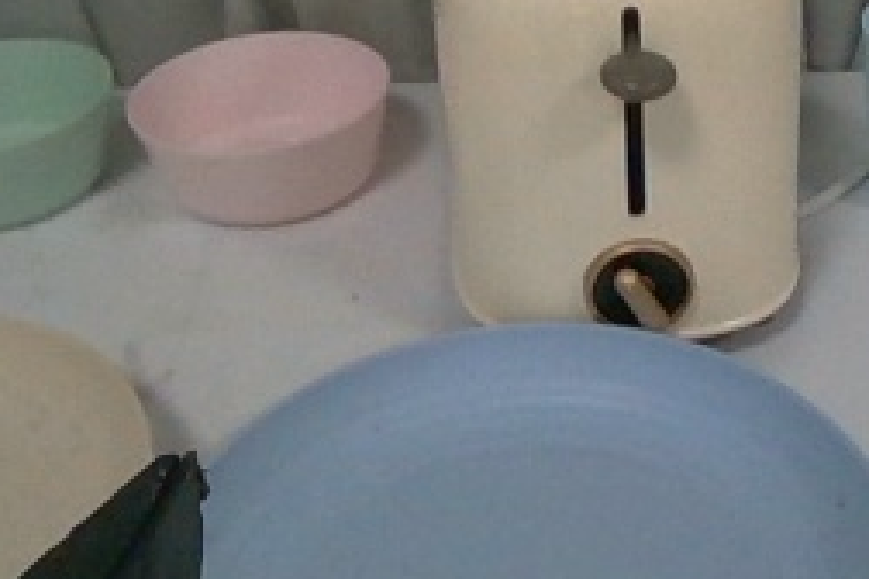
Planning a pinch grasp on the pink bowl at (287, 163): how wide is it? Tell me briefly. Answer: The real width of the pink bowl at (287, 163) is roughly 110 mm.
